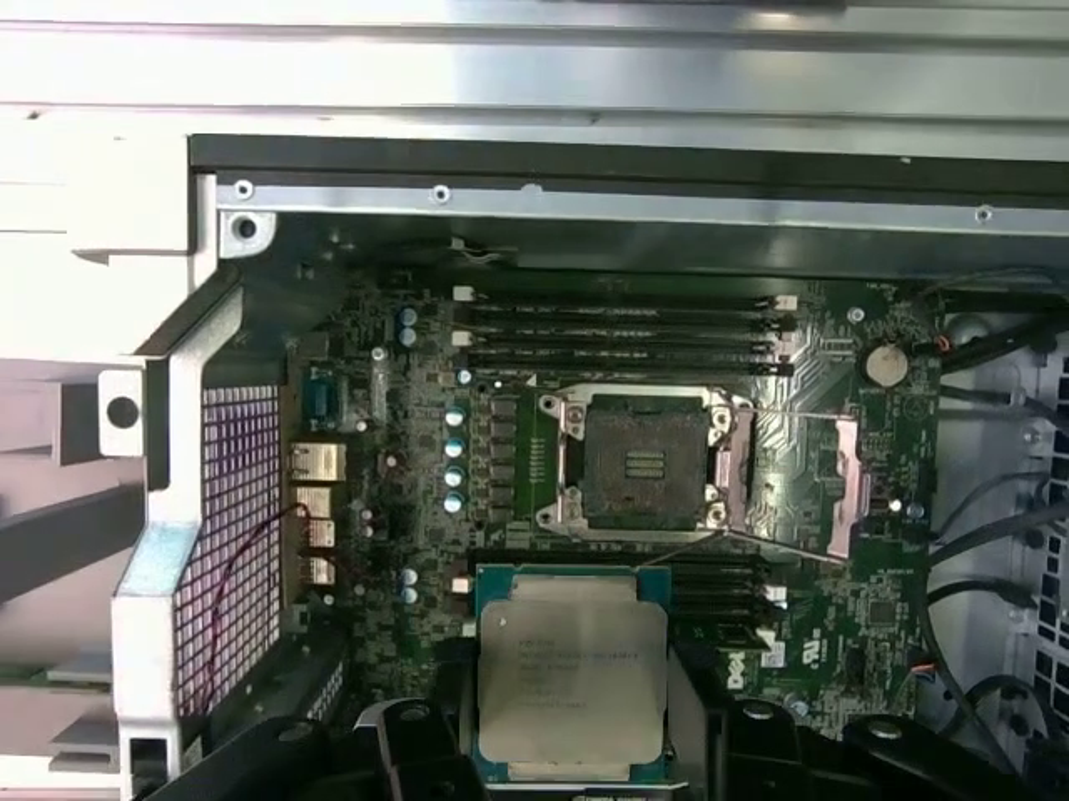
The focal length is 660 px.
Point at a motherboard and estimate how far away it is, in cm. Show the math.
Pixel: (722, 429)
Opposite edges: (294, 483), (929, 512)
Size in the image = sqrt((929 - 294)^2 + (512 - 483)^2) = 636 px
True size: about 30.6 cm
Distance from the camera = focal length * true size / size in the image = 660 * 30.6 / 636 = 31.8 cm
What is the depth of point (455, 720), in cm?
12.0
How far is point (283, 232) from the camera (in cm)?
17.4
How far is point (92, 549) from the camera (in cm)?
30.1
